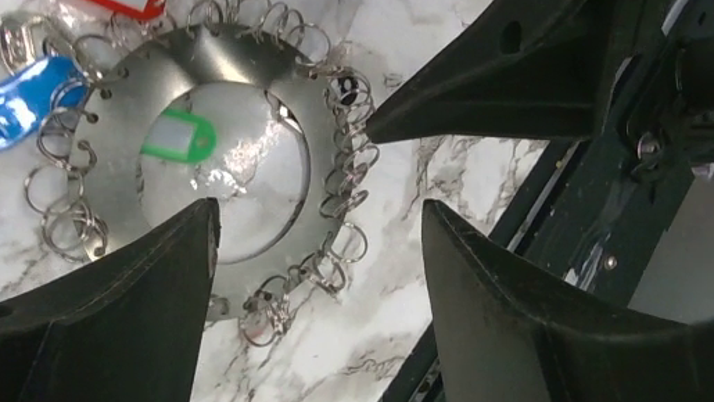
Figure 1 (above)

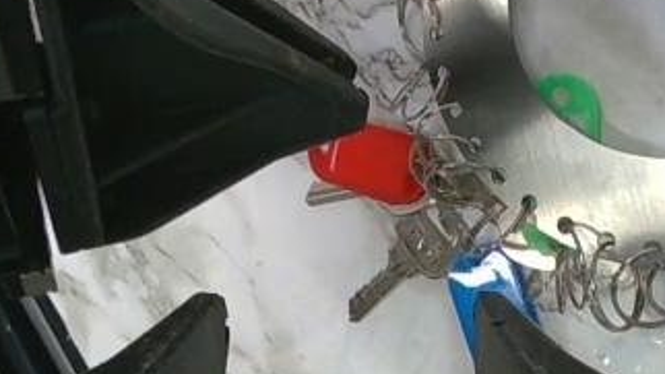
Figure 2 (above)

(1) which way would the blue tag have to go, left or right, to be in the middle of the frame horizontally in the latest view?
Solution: Left.
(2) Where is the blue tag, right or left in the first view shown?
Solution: Left.
